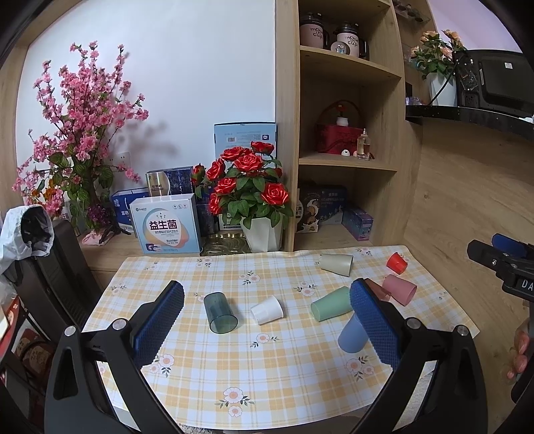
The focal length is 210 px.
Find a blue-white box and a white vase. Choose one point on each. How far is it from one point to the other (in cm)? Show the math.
Blue-white box: pixel (166, 222), depth ~ 73.6 cm
White vase: pixel (262, 237), depth ~ 72.1 cm
Difference across the image ~ 38.0 cm
Depth difference = 73.6 - 72.1 = 1.5 cm
Distance = sqrt(difference across the image**2 + depth difference**2) = sqrt(38.0**2 + 1.5**2) = 38.0 cm
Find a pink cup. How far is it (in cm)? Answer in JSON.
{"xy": [401, 289], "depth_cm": 48.5}
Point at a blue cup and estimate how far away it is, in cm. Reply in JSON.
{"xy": [353, 338], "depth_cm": 36.1}
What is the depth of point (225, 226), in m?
0.978
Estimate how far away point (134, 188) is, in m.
0.937
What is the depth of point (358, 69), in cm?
54.1
